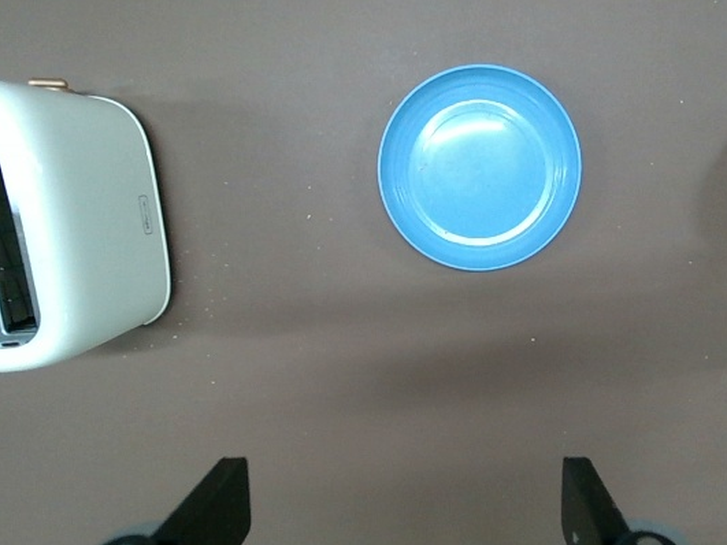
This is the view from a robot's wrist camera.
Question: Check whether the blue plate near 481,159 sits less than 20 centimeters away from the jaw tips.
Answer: No

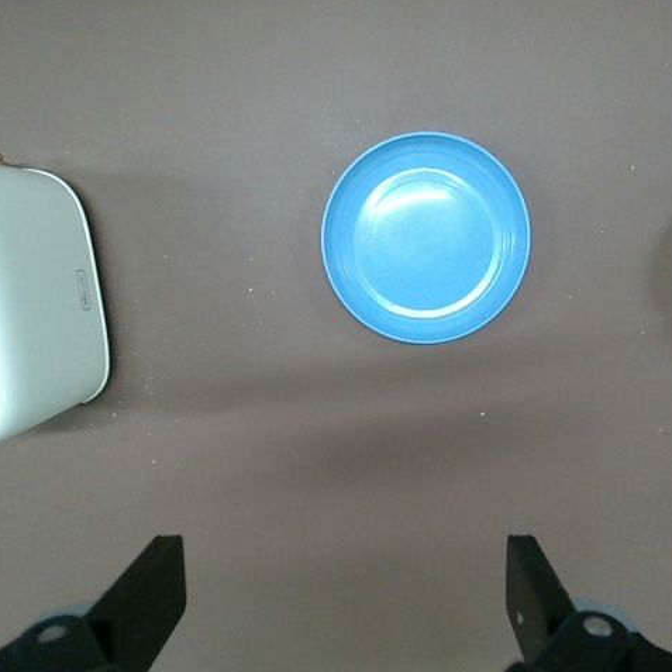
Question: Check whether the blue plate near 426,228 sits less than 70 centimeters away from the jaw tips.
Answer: Yes

